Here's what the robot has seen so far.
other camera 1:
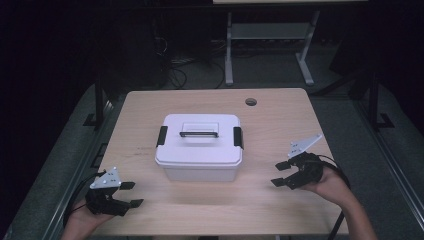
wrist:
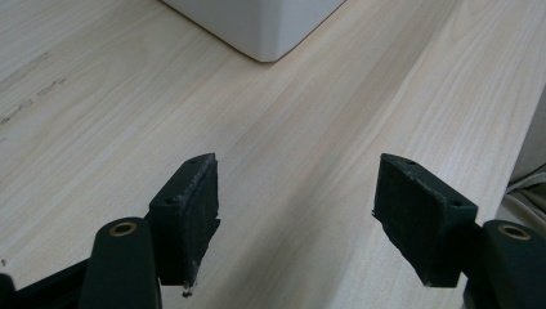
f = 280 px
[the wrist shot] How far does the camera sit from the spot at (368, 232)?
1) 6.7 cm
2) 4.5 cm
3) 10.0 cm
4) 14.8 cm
4)
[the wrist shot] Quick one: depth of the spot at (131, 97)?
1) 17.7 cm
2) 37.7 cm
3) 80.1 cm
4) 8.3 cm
1)
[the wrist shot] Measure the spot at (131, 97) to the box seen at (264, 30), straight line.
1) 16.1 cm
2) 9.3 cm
2)
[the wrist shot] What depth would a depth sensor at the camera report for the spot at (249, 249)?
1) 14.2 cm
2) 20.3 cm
1)
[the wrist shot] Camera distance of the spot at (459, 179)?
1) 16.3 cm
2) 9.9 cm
1)
